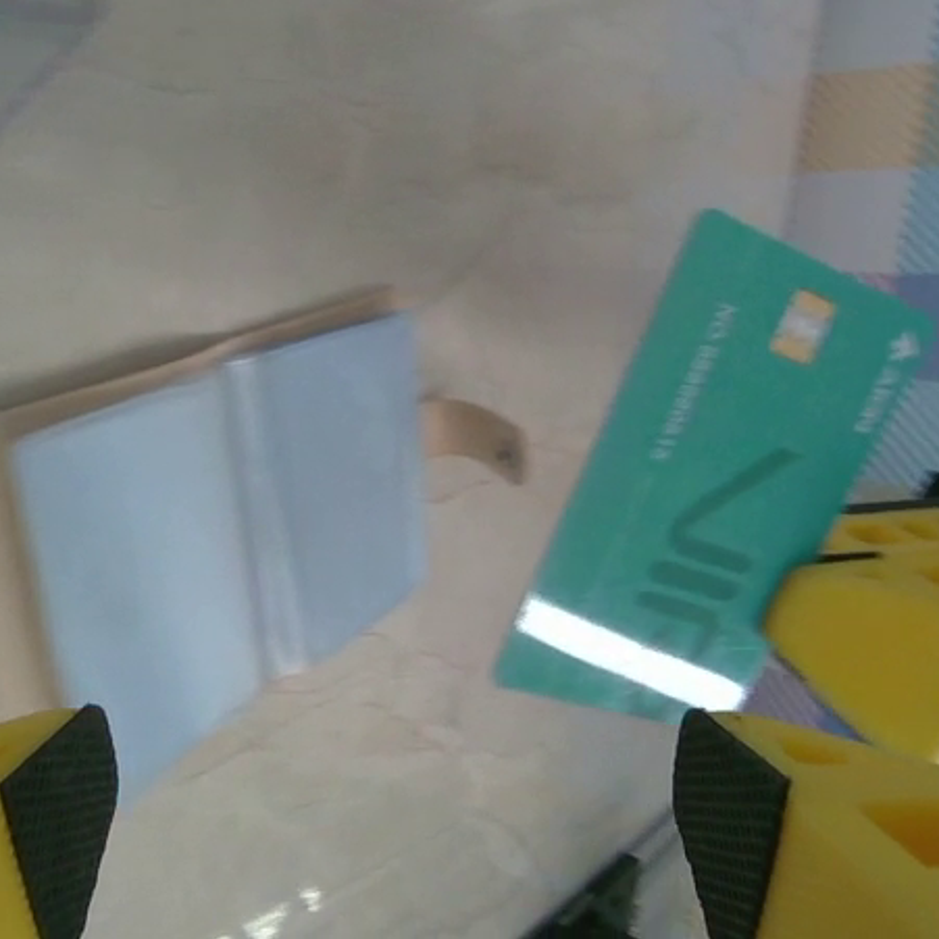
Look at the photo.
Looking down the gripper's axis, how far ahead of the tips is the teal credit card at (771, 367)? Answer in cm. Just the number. 5.9
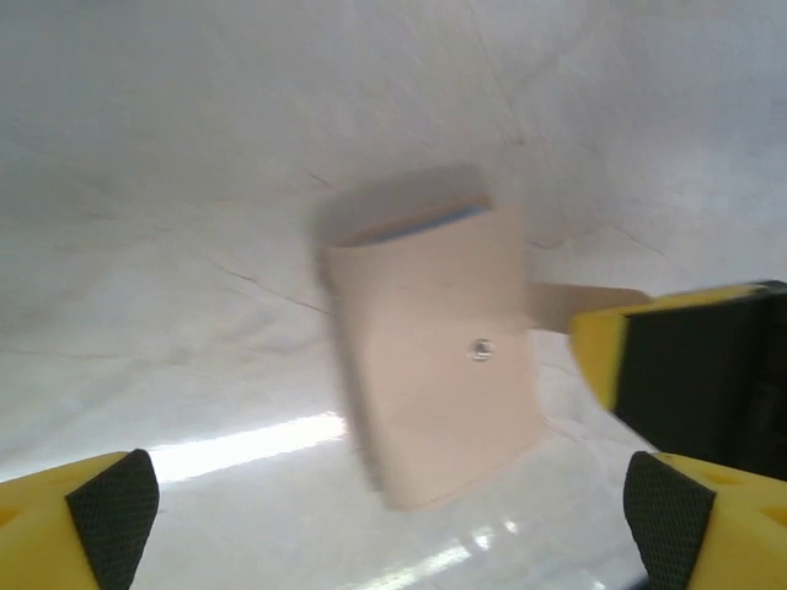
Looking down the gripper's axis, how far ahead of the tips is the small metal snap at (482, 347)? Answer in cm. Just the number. 8.8
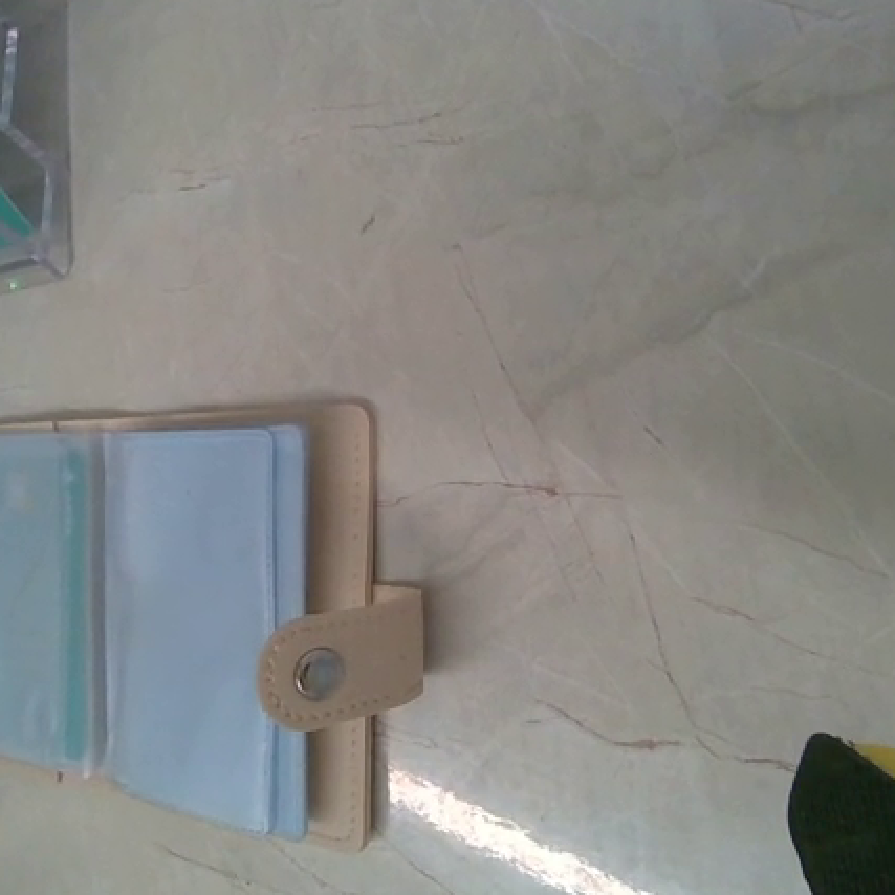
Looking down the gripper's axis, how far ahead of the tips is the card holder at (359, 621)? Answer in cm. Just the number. 6.8
